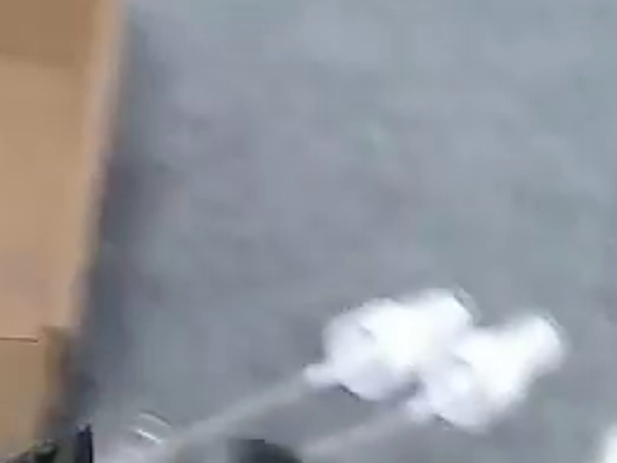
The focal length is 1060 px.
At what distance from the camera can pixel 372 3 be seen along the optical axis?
1.544ft

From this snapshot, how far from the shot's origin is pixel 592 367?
1.127ft

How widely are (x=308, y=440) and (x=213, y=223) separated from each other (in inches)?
3.58

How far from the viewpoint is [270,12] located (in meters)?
0.448

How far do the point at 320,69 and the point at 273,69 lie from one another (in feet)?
0.066

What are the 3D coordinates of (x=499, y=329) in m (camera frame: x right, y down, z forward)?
(0.061, 0.031, 0.346)

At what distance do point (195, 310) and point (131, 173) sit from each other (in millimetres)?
62

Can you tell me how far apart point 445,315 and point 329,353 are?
4.0cm

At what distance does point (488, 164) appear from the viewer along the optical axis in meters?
0.411

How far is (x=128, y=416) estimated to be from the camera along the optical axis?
293 mm

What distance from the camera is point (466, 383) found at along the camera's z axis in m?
0.324

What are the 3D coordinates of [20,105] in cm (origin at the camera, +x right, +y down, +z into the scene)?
(-10.4, -4.6, 37.8)

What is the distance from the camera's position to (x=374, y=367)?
1.029 feet

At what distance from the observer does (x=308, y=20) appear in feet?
1.480

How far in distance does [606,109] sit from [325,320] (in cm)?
17.8

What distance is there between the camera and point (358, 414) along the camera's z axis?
0.310 metres

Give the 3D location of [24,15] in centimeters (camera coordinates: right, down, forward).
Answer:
(-10.2, -7.8, 38.0)

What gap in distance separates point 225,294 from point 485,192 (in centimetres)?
11.4
